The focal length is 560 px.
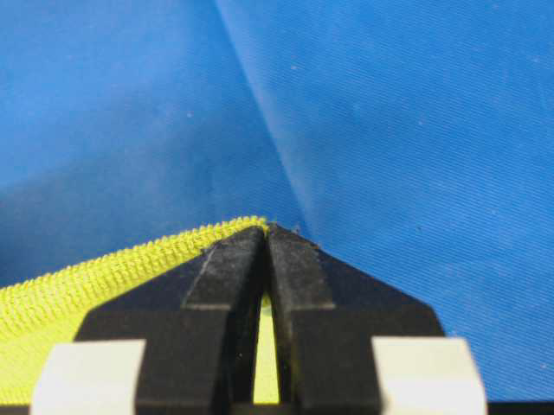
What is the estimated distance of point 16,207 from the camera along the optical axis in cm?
25.5

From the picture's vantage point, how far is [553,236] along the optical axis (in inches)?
9.98

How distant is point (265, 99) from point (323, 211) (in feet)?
0.198

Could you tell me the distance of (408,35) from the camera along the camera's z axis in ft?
0.899

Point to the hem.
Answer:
(105, 277)

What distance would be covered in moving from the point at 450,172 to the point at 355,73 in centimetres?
6.5

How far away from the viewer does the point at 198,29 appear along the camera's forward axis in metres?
0.274

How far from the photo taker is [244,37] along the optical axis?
273 mm

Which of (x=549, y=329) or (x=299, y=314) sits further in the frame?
(x=549, y=329)

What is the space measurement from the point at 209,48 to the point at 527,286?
18.3cm

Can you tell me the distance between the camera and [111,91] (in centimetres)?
26.7

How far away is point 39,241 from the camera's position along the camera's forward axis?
252mm

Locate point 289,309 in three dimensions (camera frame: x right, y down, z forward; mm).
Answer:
(3, 15, 90)

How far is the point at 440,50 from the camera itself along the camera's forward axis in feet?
0.893

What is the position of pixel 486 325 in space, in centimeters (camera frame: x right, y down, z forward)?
(9.3, 4.8, 24.5)

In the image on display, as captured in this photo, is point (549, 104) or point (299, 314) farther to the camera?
point (549, 104)

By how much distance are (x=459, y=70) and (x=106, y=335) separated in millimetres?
238
